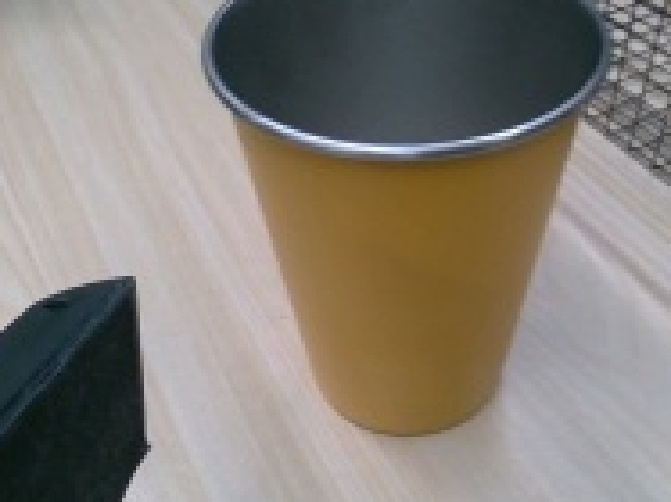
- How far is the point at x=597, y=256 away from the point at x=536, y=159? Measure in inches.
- Approximately 5.2 inches.
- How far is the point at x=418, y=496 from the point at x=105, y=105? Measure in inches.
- Approximately 9.1 inches.
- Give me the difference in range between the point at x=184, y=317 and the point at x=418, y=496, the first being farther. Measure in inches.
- Approximately 2.0 inches.
